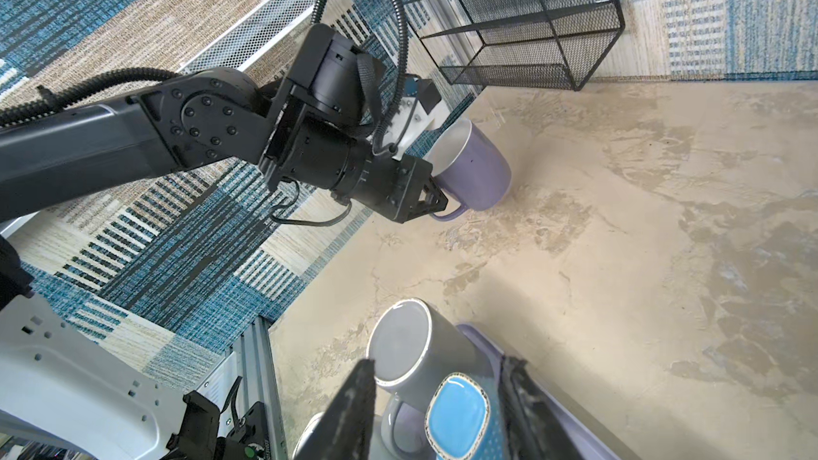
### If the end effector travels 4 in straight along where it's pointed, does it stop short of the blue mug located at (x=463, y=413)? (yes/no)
No.

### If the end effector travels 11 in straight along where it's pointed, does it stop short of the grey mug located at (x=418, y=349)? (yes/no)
No.

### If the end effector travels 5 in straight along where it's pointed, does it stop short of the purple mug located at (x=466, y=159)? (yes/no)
Yes.

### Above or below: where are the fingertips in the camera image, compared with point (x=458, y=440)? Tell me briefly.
The fingertips appear above point (x=458, y=440) in the camera image.

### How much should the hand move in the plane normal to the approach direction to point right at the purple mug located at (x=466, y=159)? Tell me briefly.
It's 1.5 in to the right and 2.1 in down.

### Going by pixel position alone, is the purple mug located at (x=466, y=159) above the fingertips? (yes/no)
Yes.

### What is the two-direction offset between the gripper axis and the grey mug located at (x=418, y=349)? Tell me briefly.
Go 0.5 in to the left and 5.8 in down.

